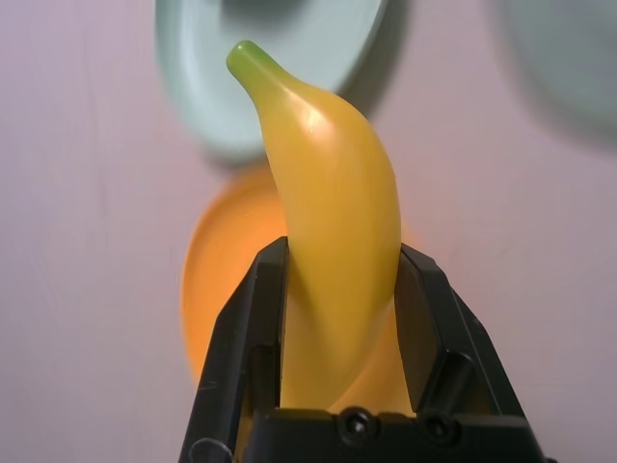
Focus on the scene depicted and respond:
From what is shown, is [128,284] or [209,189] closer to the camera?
[209,189]

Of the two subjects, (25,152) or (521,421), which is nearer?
(521,421)

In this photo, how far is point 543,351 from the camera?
0.520ft

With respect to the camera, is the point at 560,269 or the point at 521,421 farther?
the point at 560,269

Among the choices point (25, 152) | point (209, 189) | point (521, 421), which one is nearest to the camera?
point (521, 421)

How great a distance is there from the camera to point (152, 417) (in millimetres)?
350

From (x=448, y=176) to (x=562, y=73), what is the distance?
0.058 metres

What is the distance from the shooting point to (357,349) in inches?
4.65

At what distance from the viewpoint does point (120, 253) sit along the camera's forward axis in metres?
0.371

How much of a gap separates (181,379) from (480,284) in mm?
256

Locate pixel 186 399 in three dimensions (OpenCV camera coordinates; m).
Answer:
(-0.102, 0.139, 0.316)

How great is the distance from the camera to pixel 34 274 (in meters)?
0.513

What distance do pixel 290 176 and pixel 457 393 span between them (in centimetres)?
6.9

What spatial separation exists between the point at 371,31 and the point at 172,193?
202 millimetres

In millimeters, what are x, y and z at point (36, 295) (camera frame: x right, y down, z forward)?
(-369, 84, 512)

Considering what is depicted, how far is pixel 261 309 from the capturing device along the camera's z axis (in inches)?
3.48

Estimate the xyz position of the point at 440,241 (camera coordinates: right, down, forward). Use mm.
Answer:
(63, 4, 182)

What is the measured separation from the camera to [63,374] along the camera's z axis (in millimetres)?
469

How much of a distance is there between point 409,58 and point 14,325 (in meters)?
0.655

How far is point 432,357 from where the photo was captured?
0.279ft

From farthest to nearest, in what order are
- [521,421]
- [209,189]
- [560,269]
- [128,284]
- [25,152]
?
[25,152]
[128,284]
[209,189]
[560,269]
[521,421]

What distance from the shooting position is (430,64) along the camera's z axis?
180 mm

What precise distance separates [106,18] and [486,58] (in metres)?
0.356
